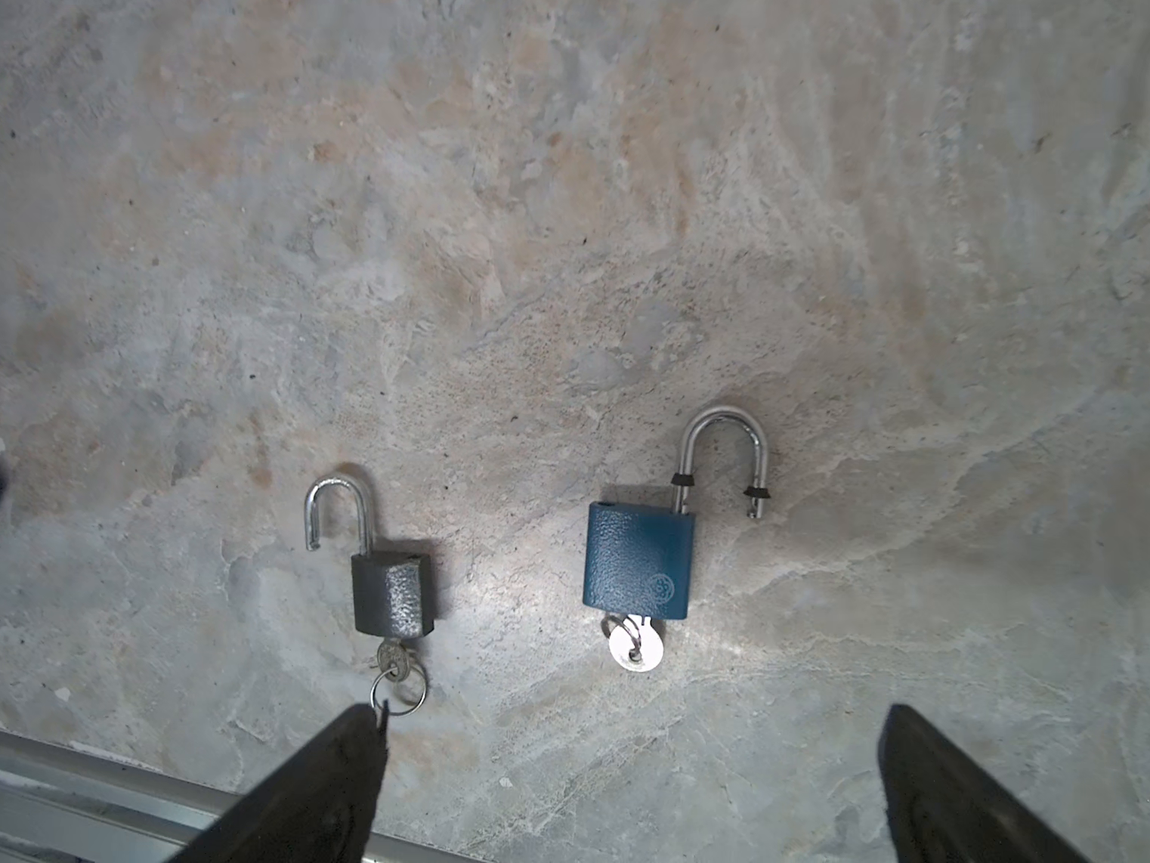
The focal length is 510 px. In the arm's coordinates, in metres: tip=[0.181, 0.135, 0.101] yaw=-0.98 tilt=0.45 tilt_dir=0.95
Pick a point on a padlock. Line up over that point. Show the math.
Padlock: pixel (641, 539)
Going straight down, the gripper lands at: (654, 588)
Error right in the picture ≈ -0.004 m
Error up in the picture ≈ 0.016 m
Picture right, in the arm's axes = (cos(yaw), sin(yaw)) = (cos(-0.98), sin(-0.98)) = (0.557, -0.830)
Picture up, in the arm's axes = (-sin(yaw), cos(yaw)) = (0.830, 0.557)
Move = error right · picture right + error up · picture up = -0.004 · (0.557, -0.830) + 0.016 · (0.830, 0.557) = (0.011, 0.012) m
Target = tip + move = (0.181, 0.135) + (0.011, 0.012) = (0.192, 0.147) m
Length of the move = √(0.011² + 0.012²) = 0.016 m
Already lined up (within 0.02 m)? 0.016 < 0.02, so yes
